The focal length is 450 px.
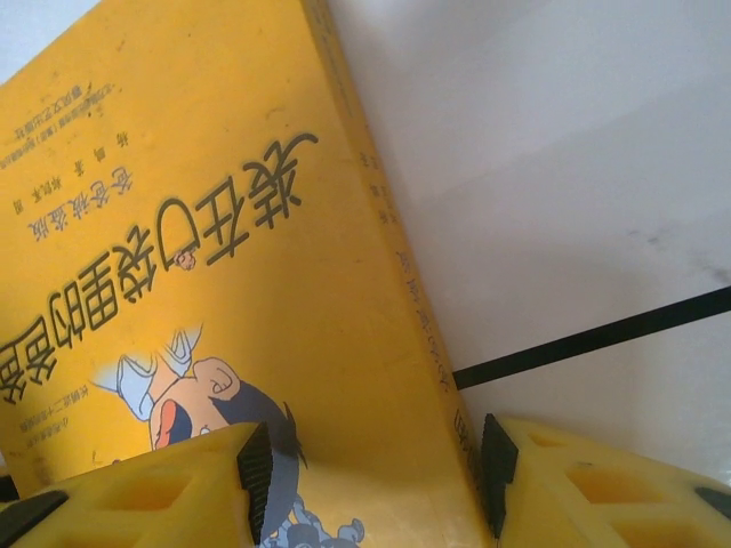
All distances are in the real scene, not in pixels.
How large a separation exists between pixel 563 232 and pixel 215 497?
0.075 m

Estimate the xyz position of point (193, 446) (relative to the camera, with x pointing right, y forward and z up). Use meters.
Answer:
(-0.030, 0.078, -0.029)

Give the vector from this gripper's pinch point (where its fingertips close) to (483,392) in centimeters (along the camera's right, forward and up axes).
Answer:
(2.3, 0.1, 1.1)

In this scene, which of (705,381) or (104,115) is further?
(104,115)

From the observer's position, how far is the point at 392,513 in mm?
90

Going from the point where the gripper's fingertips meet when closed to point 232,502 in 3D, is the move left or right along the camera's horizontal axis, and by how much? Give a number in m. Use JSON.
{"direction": "left", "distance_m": 0.024}

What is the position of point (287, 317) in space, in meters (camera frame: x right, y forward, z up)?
(-0.016, 0.095, -0.008)

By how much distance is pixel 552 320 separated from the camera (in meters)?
0.087

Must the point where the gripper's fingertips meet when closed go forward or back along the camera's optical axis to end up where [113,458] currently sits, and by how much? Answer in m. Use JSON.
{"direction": "forward", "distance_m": 0.028}

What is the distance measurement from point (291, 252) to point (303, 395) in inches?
1.19

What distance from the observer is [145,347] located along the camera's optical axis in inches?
4.40

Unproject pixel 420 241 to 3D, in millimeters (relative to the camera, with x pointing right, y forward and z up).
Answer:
(12, 96, 8)

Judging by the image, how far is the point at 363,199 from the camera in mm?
86

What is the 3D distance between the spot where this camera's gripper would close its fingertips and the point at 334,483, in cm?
1.2

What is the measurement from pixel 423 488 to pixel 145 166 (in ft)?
0.308

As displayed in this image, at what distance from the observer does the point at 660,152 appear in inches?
3.05

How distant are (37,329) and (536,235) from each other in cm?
13.5

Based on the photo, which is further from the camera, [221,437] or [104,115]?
[104,115]

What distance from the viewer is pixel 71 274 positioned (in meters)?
0.119

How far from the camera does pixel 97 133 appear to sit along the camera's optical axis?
110mm

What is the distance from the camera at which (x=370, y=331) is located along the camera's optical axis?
0.288 ft

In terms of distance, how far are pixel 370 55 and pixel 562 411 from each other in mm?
83

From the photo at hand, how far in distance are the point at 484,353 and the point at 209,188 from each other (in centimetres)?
6.9

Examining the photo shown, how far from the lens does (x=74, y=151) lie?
0.114 metres
